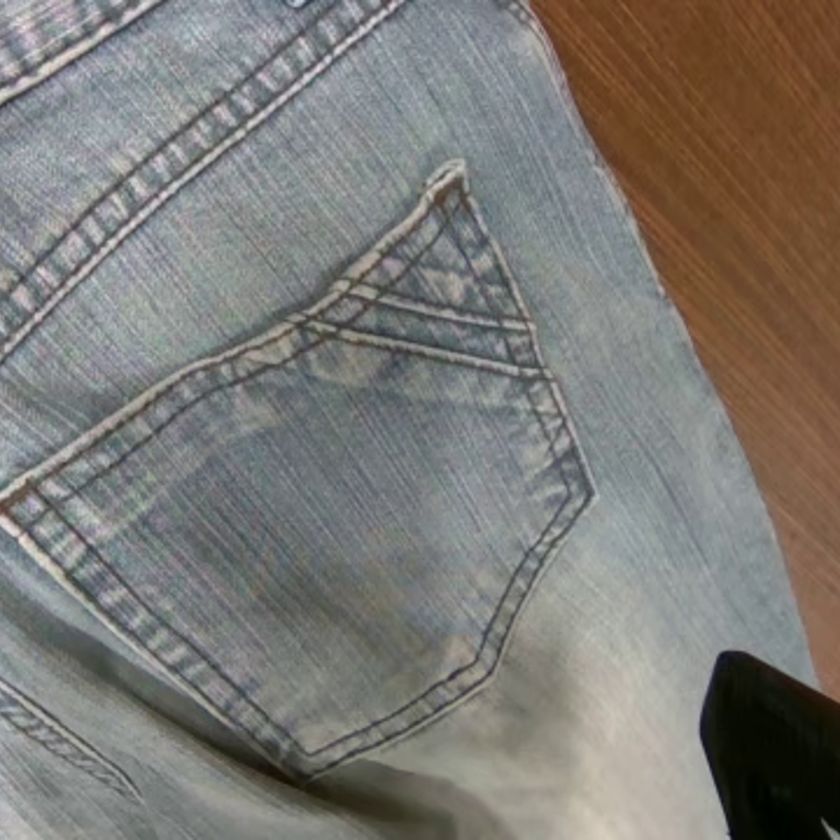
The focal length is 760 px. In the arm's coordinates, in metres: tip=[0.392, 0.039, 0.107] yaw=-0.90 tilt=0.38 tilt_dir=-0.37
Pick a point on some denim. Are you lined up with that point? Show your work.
Denim: at (159, 383)
Spot straight below the gripper: (197, 436)
Gap right in the image: about -0.009 m
Gap up in the image: about 0.015 m
Image right, in the arm's axes = (cos(yaw), sin(yaw)) = (cos(-0.90), sin(-0.90)) = (0.622, -0.783)
Image up, in the arm's axes = (-sin(yaw), cos(yaw)) = (0.783, 0.622)
Move = gap right * image right + gap up * image up = -0.009 * (0.622, -0.783) + 0.015 * (0.783, 0.622) = (0.006, 0.016) m
Goal = tip + move = (0.392, 0.039) + (0.006, 0.016) = (0.398, 0.055) m
Distance to move = sqrt(0.006^2 + 0.016^2) = 0.017 m
Lined up (within 0.02 m)? 0.017 < 0.02, so yes
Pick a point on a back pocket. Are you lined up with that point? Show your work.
Back pocket: at (304, 521)
Spot straight below the gripper: (197, 436)
Gap right in the image: about 0.030 m
Gap up in the image: about -0.029 m
Image right, in the arm's axes = (cos(yaw), sin(yaw)) = (cos(-0.90), sin(-0.90)) = (0.622, -0.783)
Image up, in the arm's axes = (-sin(yaw), cos(yaw)) = (0.783, 0.622)
Move = gap right * image right + gap up * image up = 0.030 * (0.622, -0.783) + (-0.029) * (0.783, 0.622) = (-0.004, -0.042) m
Goal = tip + move = (0.392, 0.039) + (-0.004, -0.042) = (0.388, -0.003) m
Distance to move = sqrt((-0.004)^2 + (-0.042)^2) = 0.042 m
Lined up (within 0.02 m)? 0.042 >= 0.02, so no
